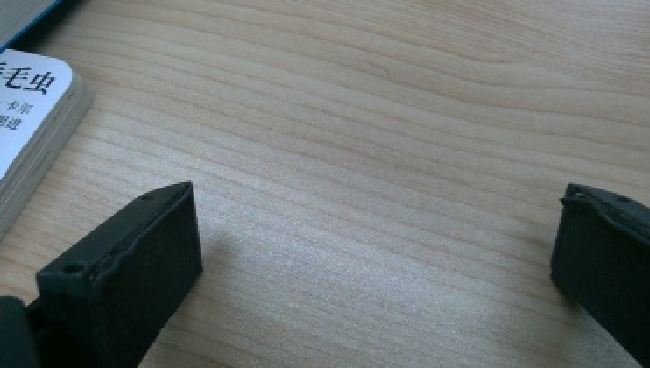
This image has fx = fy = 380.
**Question:** I want to know how far the spot at pixel column 360, row 102 is from the camera. (Unit: cm) Digits only.
**Answer:** 11.9

**Question:** Determine whether the spot at pixel column 237, row 14 is positioned farther from the camera than the spot at pixel column 205, row 204.
**Answer:** yes

**Question:** between the spot at pixel column 130, row 356 and the spot at pixel column 619, row 63 which is further from camera
**Answer:** spot at pixel column 619, row 63

**Question:** What's the camera's distance to the spot at pixel column 270, row 321, in cm? Digits only.
**Answer:** 9.3

**Question:** Estimate how far the spot at pixel column 619, row 63 lies from the spot at pixel column 130, row 356 in the physical scene. (Unit: cm) Digits only.
**Answer:** 15.8

**Question:** Let me check the distance from the spot at pixel column 395, row 183 to the spot at pixel column 237, row 14. (Unit: cm) Digits only.
**Answer:** 8.7

